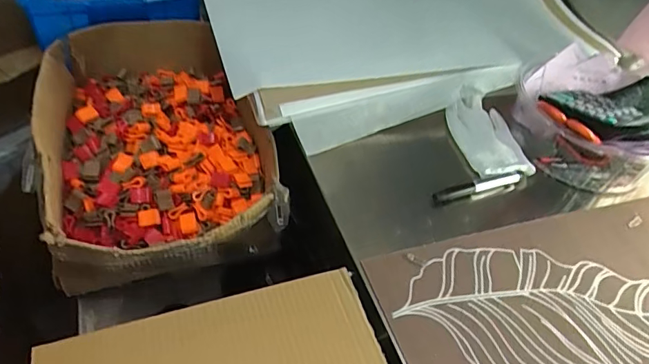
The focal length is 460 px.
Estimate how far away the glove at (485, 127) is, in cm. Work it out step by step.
Edge pixels: (467, 85), (525, 176)
Actual size across the view ≈ 15.0 cm
Apparent size = √((525 - 467)² + (176 - 85)²) = 108 px
Distance from the camera = focal length × actual size / apparent size = 460 × 15.0 / 108 = 63.9 cm
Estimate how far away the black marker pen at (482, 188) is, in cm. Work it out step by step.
Edge pixels: (432, 199), (522, 175)
Actual size across the view ≈ 11.8 cm
Apparent size = √((522 - 432)² + (199 - 175)²) = 93 px
Distance from the camera = focal length × actual size / apparent size = 460 × 11.8 / 93 = 58.4 cm
